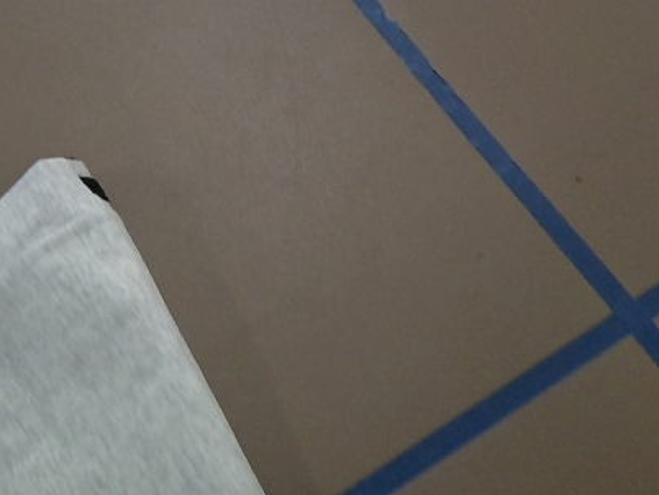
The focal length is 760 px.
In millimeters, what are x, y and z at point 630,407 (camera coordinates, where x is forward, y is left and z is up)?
(295, -112, -60)

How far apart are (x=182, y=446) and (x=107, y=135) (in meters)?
0.151

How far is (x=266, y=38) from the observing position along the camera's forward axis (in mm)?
365

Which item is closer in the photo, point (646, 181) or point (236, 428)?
point (236, 428)

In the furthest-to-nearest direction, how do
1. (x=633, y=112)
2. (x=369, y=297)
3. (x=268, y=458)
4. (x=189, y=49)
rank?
(x=189, y=49)
(x=633, y=112)
(x=369, y=297)
(x=268, y=458)

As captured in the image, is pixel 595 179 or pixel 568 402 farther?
pixel 595 179

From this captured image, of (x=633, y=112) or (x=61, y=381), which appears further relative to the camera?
(x=633, y=112)

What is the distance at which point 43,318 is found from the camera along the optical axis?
1.015 feet

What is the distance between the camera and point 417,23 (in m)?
0.365

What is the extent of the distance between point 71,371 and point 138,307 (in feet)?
0.122

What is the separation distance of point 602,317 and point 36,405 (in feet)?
0.748

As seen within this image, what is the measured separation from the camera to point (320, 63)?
1.177 feet

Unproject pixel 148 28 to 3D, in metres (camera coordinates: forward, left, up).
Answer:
(0.370, 0.090, 0.109)

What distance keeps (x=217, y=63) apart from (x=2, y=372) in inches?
6.78

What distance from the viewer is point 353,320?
1.017ft

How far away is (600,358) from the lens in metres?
0.302

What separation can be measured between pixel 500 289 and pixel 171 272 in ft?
0.450

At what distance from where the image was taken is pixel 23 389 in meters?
0.302

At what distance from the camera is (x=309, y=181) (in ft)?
1.098

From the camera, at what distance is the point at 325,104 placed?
0.350 metres

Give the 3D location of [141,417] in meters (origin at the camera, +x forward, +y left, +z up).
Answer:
(0.290, 0.073, -0.066)

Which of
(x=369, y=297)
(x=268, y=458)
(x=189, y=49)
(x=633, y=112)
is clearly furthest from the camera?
(x=189, y=49)

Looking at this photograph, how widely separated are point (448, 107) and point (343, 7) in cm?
7.5
